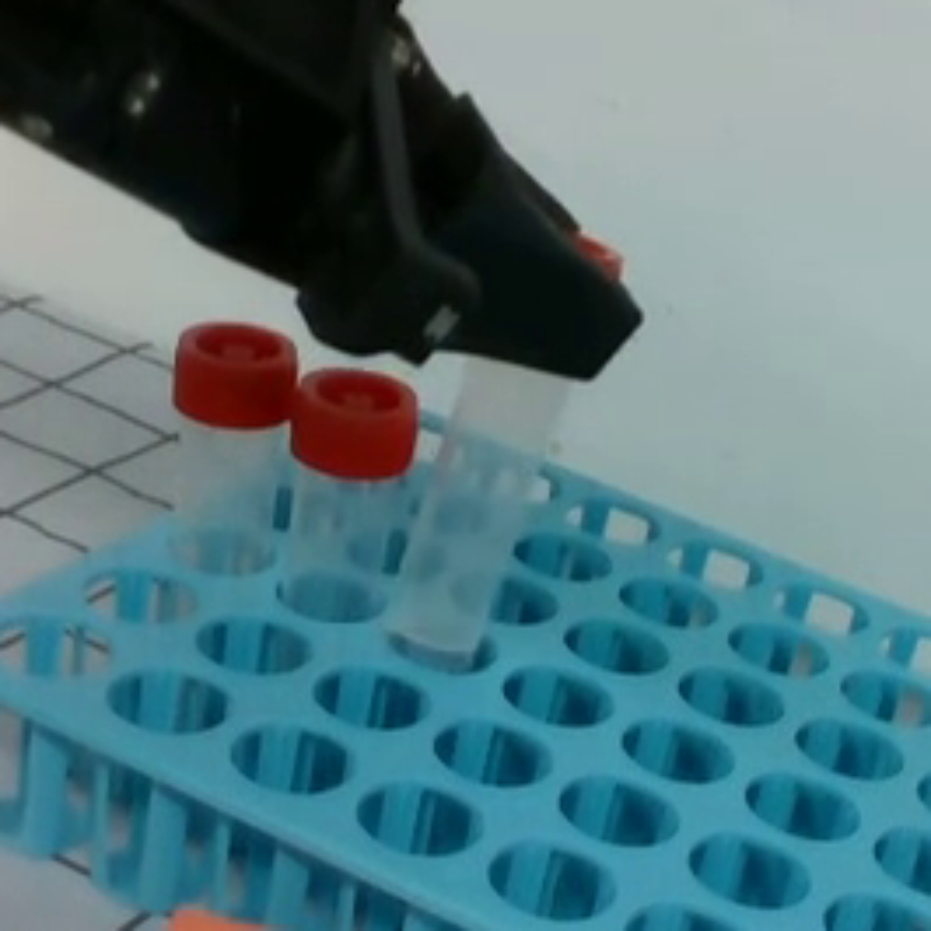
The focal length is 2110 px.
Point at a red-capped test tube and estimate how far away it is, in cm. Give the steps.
Pixel: (232, 372)
Edge pixels: (219, 568), (241, 324)
Apparent span = sqrt((241 - 219)^2 + (568 - 324)^2) = 245 px
True span: about 5.9 cm
Distance from the camera = focal length * true span / apparent span = 2110 * 5.9 / 245 = 50.8 cm
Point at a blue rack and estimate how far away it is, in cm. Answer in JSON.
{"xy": [764, 855], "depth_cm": 46.1}
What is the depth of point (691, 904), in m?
0.436
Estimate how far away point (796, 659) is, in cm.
55.1
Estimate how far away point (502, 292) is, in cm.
42.2
